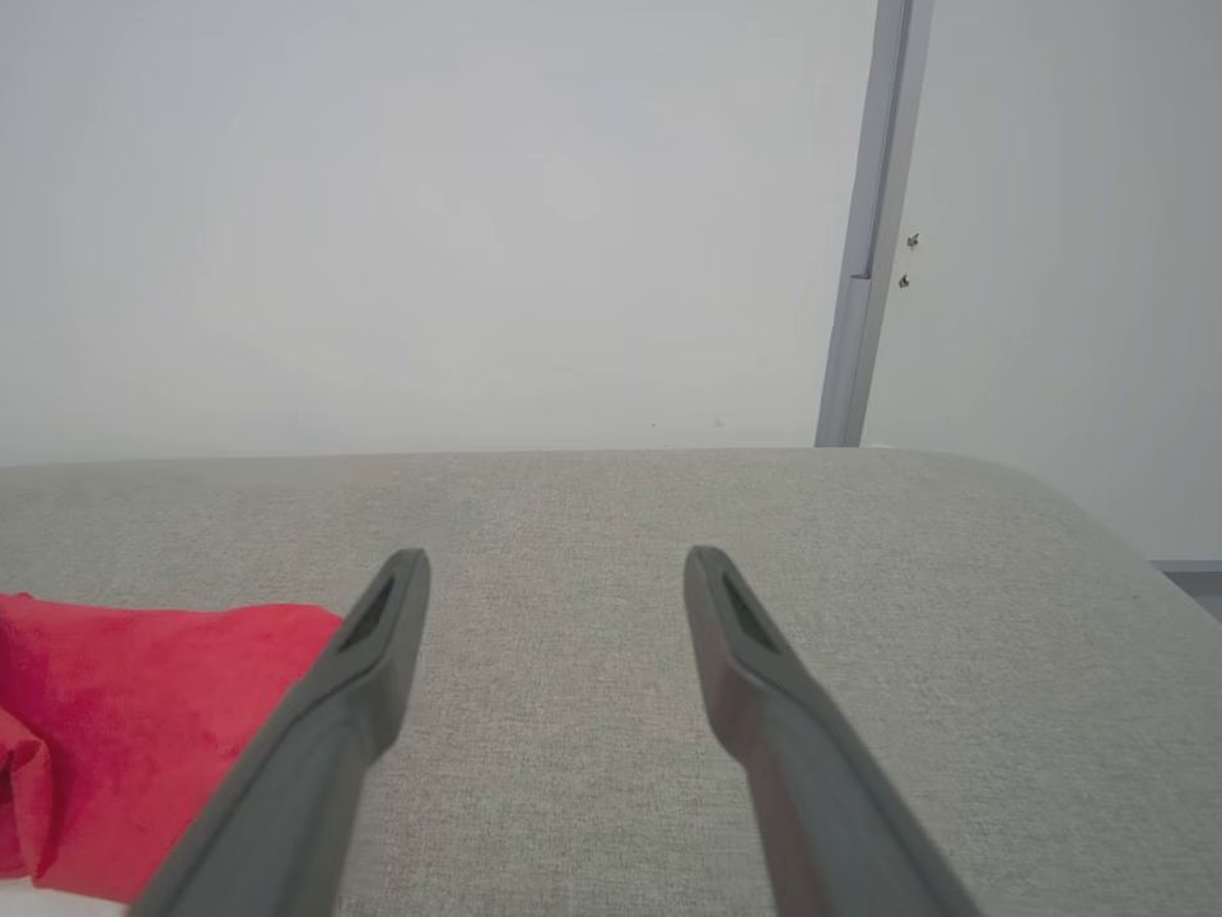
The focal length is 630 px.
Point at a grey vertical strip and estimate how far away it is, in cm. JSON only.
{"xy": [878, 131], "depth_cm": 57.8}
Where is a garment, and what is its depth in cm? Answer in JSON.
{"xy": [13, 730], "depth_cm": 20.5}
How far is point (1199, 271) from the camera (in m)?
0.619
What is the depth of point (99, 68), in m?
0.537
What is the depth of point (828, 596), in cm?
31.2
